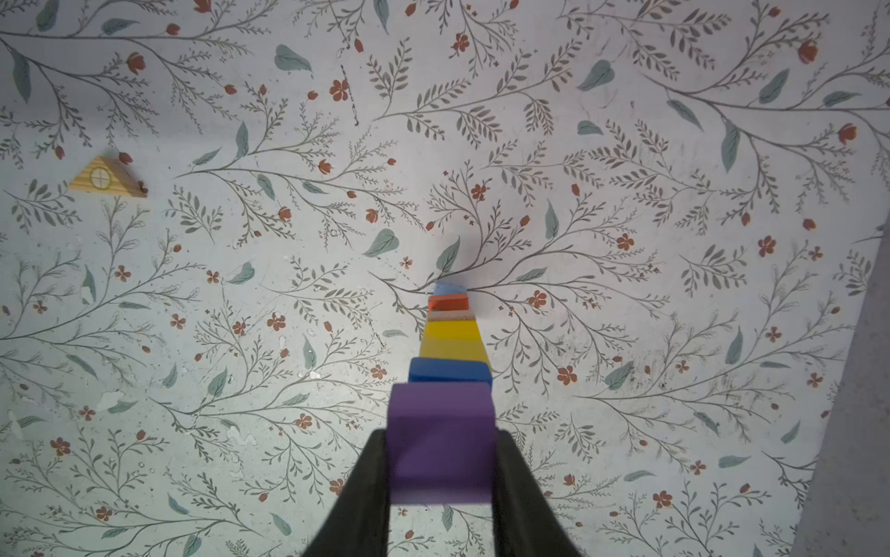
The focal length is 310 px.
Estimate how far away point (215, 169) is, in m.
0.272
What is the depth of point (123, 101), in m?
0.265
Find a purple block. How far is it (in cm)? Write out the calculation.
Position in the image: (440, 416)
Edge pixels: (387, 443), (494, 442)
Apparent size = √((494 − 387)² + (443 − 442)²) = 107 px
Real size ≈ 3.0 cm
Depth = focal length × real size / apparent size = 310 × 3.0 / 107 = 8.7 cm
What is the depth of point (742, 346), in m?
0.293
